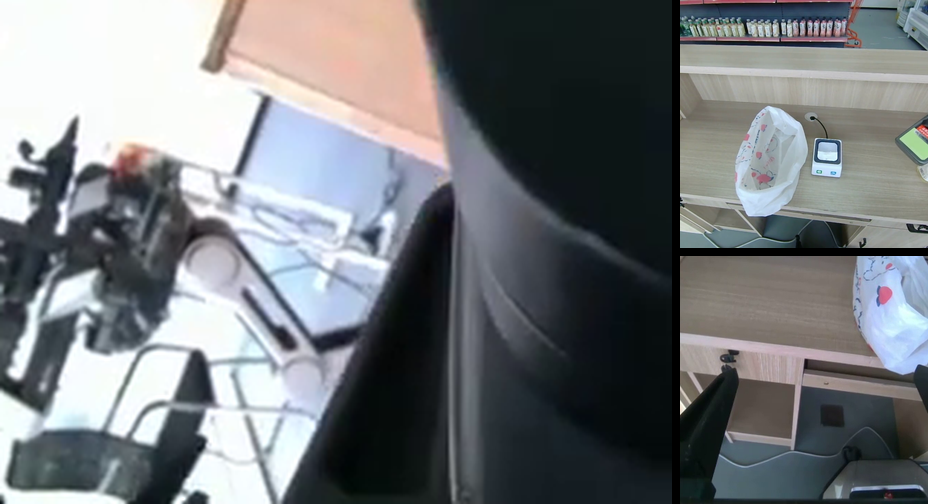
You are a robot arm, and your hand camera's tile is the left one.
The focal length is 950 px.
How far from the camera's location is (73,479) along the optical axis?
3225mm

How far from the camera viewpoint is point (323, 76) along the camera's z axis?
930mm

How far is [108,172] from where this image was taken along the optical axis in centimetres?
225.0

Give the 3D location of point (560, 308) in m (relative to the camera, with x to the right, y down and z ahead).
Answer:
(0.012, 0.003, 0.050)

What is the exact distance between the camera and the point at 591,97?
42 mm

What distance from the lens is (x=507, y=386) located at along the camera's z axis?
0.070 m

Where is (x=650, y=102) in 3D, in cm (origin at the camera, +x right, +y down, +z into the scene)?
(1.4, -0.7, 4.1)

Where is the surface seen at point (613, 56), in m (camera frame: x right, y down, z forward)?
(0.013, -0.009, 0.043)

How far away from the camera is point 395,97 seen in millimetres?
943

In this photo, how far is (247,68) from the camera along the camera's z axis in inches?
35.48

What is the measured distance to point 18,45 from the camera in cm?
440.3

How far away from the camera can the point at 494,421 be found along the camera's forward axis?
0.070 m
